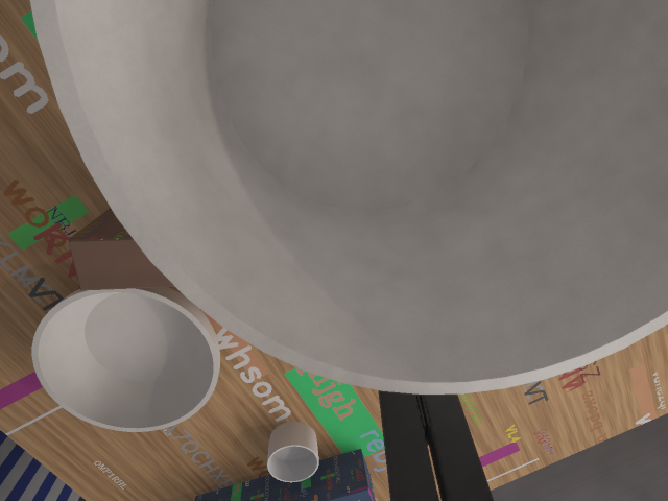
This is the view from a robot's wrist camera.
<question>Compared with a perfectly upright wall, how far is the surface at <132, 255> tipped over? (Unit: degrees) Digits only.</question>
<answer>90</answer>
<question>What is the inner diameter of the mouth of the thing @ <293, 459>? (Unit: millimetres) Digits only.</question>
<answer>36</answer>
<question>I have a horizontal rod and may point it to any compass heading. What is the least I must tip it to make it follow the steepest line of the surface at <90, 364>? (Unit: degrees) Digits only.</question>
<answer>39</answer>
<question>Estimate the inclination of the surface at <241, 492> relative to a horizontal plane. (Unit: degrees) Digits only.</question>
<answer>90</answer>
